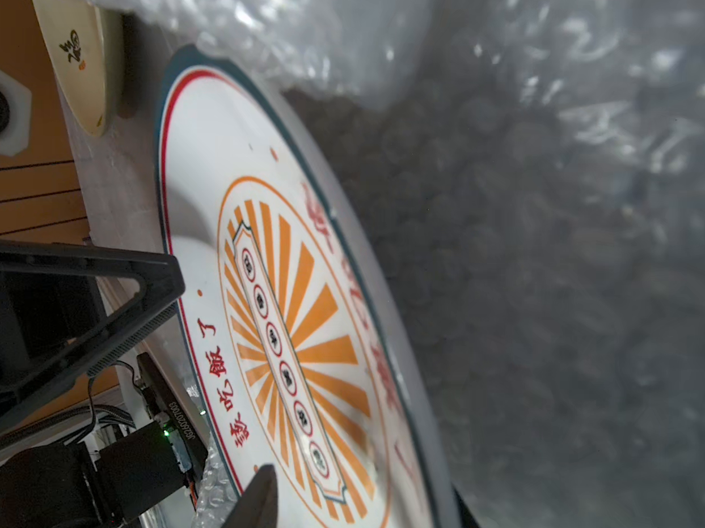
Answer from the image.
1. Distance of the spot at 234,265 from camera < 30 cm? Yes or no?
yes
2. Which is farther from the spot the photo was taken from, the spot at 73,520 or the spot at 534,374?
the spot at 73,520
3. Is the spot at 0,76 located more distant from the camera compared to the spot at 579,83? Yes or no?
yes
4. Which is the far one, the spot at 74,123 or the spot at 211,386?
the spot at 74,123
